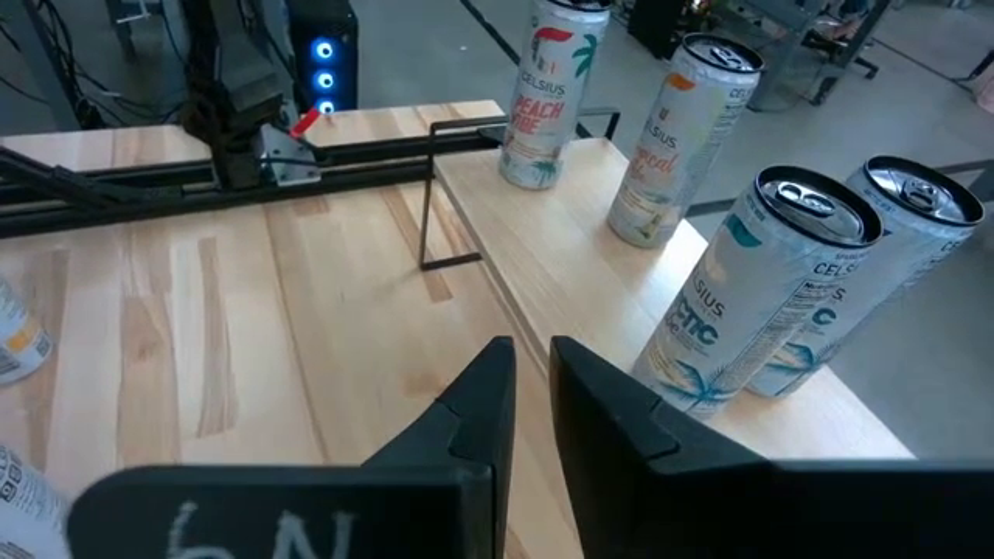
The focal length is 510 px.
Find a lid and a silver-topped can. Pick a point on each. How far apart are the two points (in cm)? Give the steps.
Lid: pixel (823, 210), depth ≈ 21.3 cm
Silver-topped can: pixel (799, 233), depth ≈ 20.2 cm
Offset across the image ≈ 2.1 cm
Depth offset = 21.3 − 20.2 = 1.1 cm
Distance = √(offset across the image² + depth offset²) = √(2.1² + 1.1²) = 2.4 cm
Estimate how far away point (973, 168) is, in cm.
286.7
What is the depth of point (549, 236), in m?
0.414
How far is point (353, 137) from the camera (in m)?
0.722
